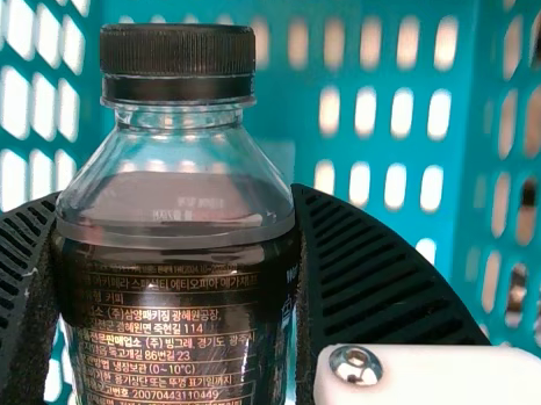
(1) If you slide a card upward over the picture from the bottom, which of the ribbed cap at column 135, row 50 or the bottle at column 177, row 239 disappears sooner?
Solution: the bottle
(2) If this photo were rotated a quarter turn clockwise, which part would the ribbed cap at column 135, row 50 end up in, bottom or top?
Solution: top
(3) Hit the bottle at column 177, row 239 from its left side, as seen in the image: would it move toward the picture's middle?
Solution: yes
